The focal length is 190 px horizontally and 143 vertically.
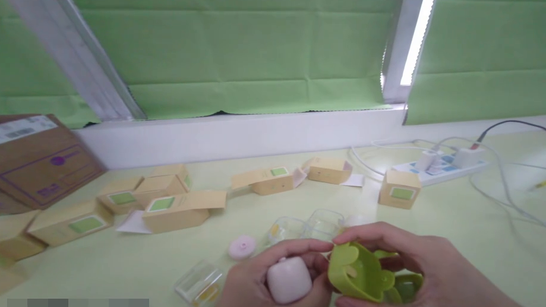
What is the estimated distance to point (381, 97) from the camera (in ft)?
1.786

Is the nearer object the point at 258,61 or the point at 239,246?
the point at 239,246

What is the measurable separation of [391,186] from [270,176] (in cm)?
21.9

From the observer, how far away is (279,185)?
39.2 centimetres

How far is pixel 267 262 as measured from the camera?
16.6 cm

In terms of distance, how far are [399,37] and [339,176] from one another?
500 mm

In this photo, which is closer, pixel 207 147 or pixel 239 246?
pixel 239 246

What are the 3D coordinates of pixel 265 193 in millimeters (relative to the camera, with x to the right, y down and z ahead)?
(-13, 104, 392)

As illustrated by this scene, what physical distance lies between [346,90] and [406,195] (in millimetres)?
423

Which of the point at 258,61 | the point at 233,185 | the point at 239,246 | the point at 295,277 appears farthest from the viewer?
the point at 258,61

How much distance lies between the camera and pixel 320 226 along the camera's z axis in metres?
0.305

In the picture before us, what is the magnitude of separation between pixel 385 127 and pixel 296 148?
26.9cm

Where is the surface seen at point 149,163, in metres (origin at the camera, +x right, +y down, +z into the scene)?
(-0.330, 0.036, 0.585)

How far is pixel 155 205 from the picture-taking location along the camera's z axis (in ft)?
1.125

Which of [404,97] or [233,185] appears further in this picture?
[404,97]

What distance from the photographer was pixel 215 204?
337 mm

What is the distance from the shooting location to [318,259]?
182mm

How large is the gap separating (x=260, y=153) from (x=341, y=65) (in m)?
0.406

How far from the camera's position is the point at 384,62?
1.680 ft

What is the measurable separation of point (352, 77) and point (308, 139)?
11.04 inches

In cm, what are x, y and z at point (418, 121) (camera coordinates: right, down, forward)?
(42.7, -12.5, 50.9)

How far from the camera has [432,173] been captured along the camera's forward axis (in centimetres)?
35.6

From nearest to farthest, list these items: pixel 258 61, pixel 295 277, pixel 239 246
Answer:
pixel 295 277 < pixel 239 246 < pixel 258 61
